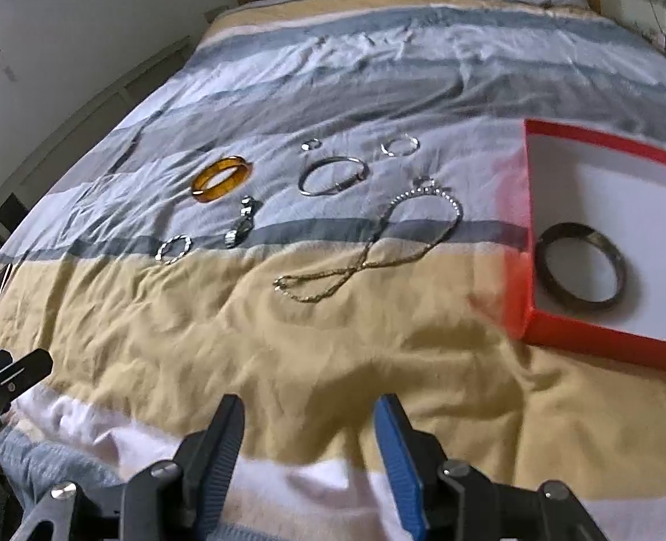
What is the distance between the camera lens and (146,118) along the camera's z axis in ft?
2.446

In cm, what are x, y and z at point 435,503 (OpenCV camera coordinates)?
(2.4, 5.2, 6.4)

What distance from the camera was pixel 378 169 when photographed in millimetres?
333

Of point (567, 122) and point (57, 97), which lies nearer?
point (567, 122)

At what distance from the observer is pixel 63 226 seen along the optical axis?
47.6 cm

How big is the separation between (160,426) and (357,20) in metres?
1.162

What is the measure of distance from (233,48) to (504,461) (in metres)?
1.372

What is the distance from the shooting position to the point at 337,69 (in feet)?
1.872

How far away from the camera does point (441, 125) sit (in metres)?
0.364

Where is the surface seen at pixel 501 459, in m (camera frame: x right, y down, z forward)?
(0.093, 0.098, 0.153)

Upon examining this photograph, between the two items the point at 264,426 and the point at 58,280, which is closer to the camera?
the point at 264,426

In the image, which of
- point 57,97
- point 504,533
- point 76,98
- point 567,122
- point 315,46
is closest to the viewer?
point 504,533

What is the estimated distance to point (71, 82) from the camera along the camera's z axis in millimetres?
1111

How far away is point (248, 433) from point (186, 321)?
11.4 cm

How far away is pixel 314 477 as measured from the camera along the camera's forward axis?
15.7 centimetres

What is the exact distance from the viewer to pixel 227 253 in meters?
0.309

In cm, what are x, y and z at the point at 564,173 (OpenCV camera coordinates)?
(21.6, -9.7, 26.9)

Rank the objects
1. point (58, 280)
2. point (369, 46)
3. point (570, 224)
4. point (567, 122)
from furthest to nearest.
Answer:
point (369, 46) > point (58, 280) > point (567, 122) > point (570, 224)

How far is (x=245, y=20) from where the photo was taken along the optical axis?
3.887 ft

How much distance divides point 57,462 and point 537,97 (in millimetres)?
646

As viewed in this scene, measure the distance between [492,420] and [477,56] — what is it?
23.79 inches

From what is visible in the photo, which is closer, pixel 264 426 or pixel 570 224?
pixel 264 426

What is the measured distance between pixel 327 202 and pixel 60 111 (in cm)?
157.3
